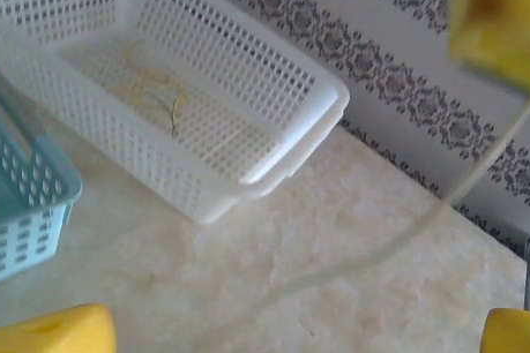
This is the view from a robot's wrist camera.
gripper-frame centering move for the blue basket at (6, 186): 249 mm left, 114 mm down
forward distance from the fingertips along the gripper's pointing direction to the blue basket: 266 mm
